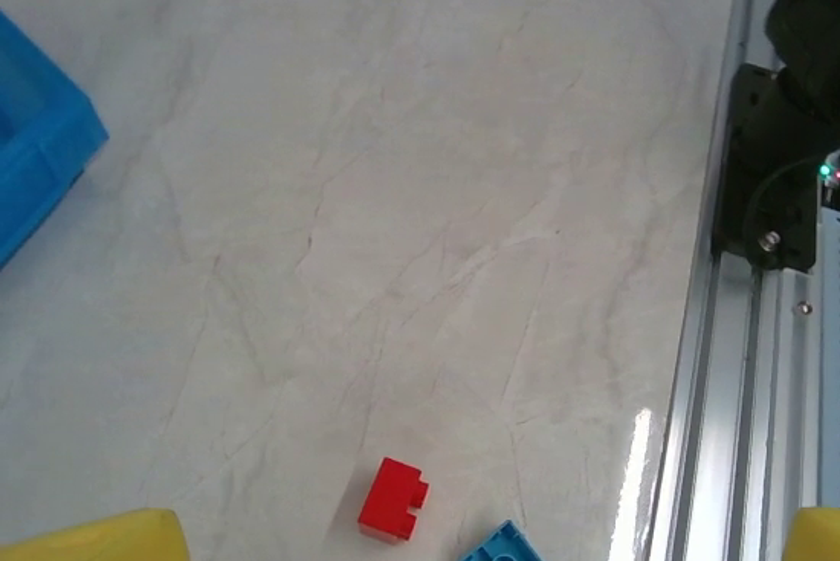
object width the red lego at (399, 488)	0.020 m.
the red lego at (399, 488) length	0.035 m.
